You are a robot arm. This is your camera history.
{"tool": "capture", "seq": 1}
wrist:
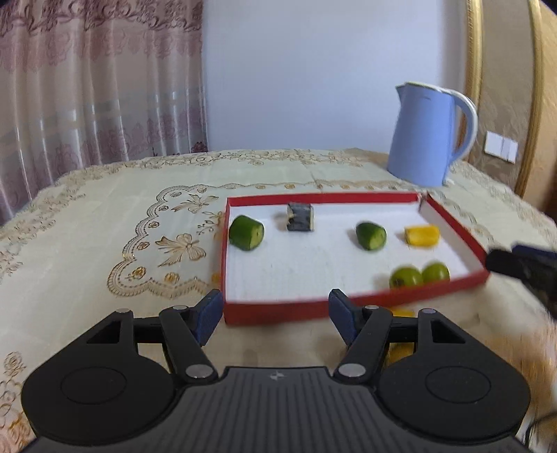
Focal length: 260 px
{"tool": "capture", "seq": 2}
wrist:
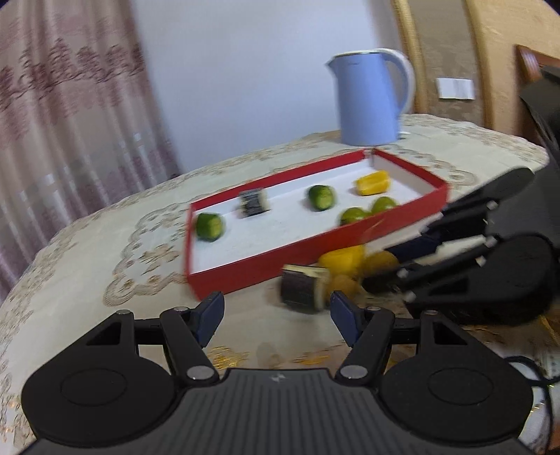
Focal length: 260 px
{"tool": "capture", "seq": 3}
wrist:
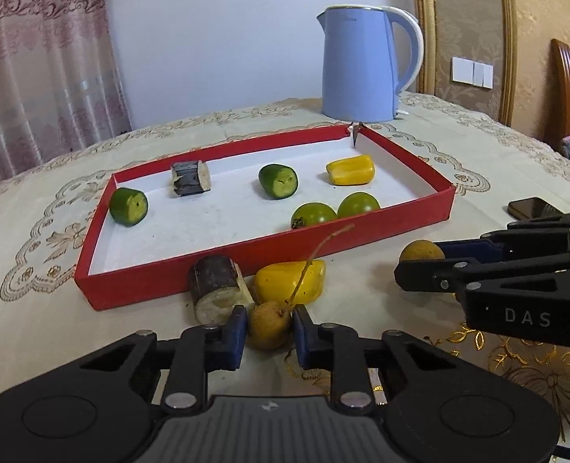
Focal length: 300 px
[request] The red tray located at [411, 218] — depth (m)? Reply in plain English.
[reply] Roughly 0.229 m from the viewpoint.
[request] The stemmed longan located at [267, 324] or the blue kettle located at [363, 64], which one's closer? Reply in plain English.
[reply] Looks like the stemmed longan.
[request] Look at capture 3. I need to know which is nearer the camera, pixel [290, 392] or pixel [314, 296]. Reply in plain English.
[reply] Pixel [290, 392] is in front.
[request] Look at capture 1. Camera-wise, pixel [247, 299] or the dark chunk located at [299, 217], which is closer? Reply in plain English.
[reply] The closer one is pixel [247, 299].
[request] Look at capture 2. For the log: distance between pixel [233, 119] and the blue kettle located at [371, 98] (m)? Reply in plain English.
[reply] They're about 0.873 m apart.
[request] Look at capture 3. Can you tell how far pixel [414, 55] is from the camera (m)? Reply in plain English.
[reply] Somewhere near 0.443 m.
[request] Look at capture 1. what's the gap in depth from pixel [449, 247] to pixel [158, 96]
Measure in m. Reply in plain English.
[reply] I'd say 0.681 m.
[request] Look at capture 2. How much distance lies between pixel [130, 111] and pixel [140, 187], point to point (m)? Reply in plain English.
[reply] Straight line: 0.401 m.
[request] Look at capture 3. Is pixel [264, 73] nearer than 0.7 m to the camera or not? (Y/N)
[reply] N
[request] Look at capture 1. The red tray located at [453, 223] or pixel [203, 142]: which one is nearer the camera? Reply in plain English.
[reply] The nearer one is the red tray located at [453, 223].
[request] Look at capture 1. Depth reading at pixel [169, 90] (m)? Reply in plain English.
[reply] The camera is 1.037 m from pixel [169, 90].
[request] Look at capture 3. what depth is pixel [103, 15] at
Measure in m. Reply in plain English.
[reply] It's 0.871 m away.
